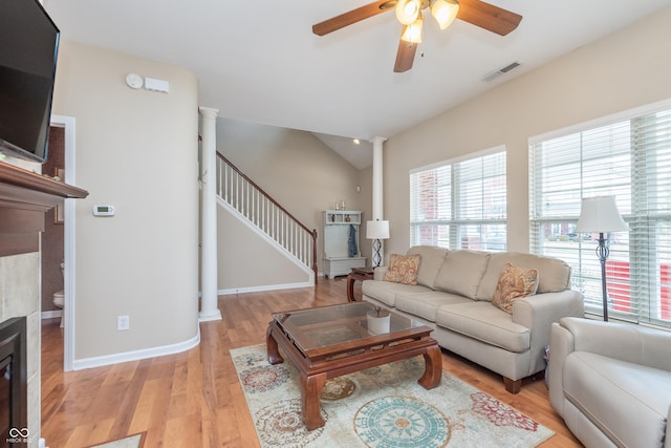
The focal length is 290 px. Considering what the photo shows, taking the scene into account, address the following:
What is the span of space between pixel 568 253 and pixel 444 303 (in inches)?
50.6

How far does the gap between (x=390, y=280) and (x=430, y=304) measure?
0.96 metres

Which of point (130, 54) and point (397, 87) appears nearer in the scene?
point (130, 54)

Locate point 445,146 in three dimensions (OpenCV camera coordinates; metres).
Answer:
(1.54, -1.09, 4.02)

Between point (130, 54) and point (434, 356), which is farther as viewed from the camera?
point (130, 54)

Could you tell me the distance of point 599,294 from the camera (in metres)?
2.53

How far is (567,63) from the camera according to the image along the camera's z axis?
8.73 feet

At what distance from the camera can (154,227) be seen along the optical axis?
2740mm

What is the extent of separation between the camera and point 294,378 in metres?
2.26

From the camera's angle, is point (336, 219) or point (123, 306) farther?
point (336, 219)

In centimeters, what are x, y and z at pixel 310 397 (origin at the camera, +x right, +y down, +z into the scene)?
(-14, 100, 165)

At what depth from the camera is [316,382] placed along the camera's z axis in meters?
1.66

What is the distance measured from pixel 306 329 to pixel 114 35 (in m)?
2.88

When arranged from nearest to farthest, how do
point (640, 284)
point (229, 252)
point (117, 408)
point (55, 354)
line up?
point (117, 408), point (640, 284), point (55, 354), point (229, 252)

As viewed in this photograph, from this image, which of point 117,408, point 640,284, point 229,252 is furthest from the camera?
point 229,252

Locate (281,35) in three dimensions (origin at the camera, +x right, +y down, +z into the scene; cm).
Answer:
(-45, -158, 240)

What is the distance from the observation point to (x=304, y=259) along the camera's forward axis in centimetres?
591

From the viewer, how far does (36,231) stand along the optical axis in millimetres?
1313

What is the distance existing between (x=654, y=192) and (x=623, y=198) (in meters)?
0.19

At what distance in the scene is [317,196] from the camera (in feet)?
22.9

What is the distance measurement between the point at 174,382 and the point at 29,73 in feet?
6.96

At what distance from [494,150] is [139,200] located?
12.5 ft

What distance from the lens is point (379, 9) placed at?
5.59 ft
